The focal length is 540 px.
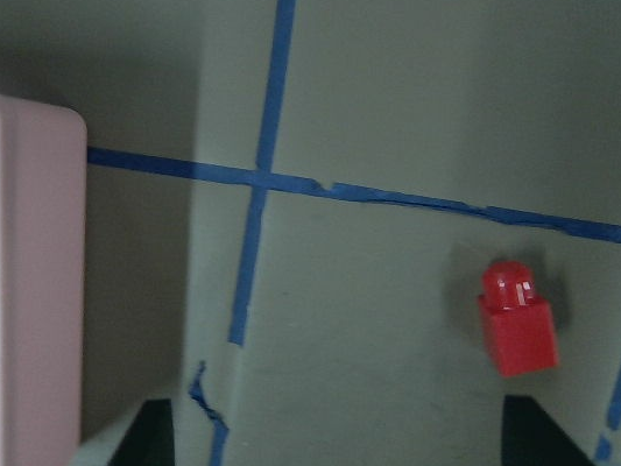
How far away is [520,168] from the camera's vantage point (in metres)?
0.310

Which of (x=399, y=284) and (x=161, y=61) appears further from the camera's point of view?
(x=399, y=284)

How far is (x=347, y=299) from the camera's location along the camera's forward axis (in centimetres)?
32.9

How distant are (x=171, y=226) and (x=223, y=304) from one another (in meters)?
0.057

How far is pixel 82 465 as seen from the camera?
1.163 ft

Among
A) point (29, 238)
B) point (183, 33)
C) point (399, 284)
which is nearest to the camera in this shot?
point (29, 238)

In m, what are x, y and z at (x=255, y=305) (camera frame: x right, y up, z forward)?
(-0.033, -0.044, 0.330)

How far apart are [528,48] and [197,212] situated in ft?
0.680

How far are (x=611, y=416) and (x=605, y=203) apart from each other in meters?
0.134

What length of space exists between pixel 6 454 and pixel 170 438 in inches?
5.76

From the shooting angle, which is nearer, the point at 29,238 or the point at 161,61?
the point at 29,238

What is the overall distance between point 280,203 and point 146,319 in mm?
111

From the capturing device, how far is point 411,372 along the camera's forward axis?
0.338m

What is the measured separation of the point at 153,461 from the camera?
127mm

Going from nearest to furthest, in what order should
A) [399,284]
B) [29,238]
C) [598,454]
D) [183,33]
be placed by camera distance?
1. [29,238]
2. [183,33]
3. [399,284]
4. [598,454]

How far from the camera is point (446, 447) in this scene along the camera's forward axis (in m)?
0.348

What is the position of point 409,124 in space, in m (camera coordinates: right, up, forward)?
(0.056, 0.062, 0.306)

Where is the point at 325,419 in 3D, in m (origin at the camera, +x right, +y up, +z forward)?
(0.009, -0.118, 0.346)

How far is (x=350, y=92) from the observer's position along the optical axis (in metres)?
0.303

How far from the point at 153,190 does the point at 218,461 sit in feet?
0.590

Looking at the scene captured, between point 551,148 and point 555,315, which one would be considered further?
point 555,315

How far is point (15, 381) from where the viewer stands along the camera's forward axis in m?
0.244

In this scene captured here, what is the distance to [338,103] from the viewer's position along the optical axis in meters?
0.304
